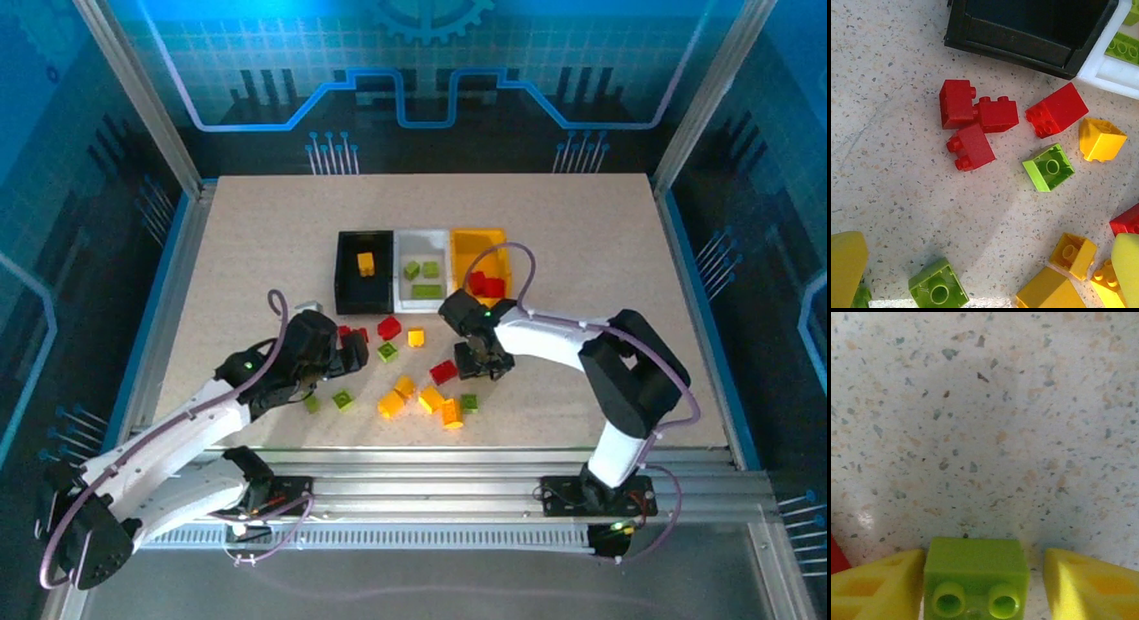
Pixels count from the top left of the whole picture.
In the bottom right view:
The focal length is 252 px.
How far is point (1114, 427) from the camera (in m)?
0.083
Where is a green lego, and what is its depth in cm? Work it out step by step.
Pixel: (976, 563)
Opposite edges: (924, 578), (1029, 578)
Span in the image = 1029 - 924 = 105 px
Actual span ≈ 3.1 cm
Depth = focal length × actual span / span in the image = 252 × 3.1 / 105 = 7.4 cm
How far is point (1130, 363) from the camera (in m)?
0.078
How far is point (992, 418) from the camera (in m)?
0.080
